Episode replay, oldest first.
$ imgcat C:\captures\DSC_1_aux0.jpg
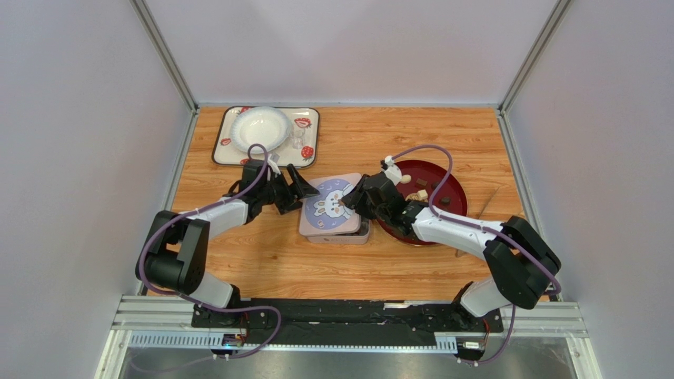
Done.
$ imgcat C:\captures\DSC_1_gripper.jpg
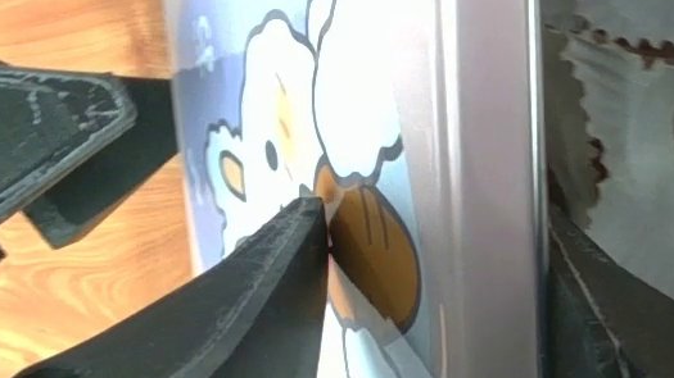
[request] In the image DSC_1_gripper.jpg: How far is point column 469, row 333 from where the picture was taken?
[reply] about 111mm
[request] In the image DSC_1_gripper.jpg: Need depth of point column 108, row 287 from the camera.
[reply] about 436mm
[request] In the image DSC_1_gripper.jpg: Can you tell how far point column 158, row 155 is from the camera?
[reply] about 279mm
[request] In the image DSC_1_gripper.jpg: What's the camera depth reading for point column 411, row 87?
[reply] about 117mm
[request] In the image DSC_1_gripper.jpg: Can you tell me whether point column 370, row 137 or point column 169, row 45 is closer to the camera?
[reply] point column 370, row 137
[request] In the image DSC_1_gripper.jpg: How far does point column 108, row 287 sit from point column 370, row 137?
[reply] about 331mm
